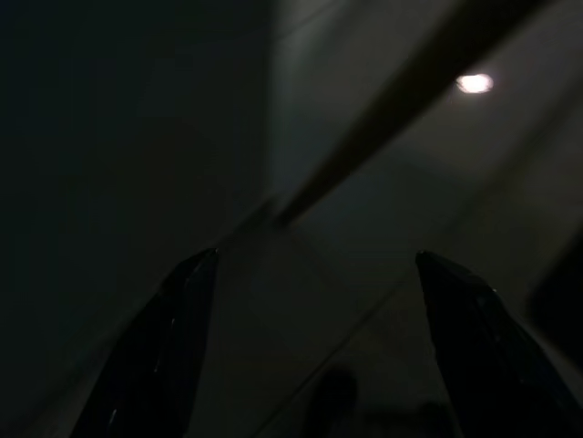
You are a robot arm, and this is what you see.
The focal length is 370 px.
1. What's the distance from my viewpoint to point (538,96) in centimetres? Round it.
Around 89 cm
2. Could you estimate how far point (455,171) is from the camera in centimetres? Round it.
Around 86 cm
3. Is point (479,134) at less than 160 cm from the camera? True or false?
True
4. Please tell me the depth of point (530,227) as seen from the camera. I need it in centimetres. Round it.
Around 84 cm
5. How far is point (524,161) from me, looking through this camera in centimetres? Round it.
Around 87 cm
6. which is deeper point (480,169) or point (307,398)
Point (480,169)
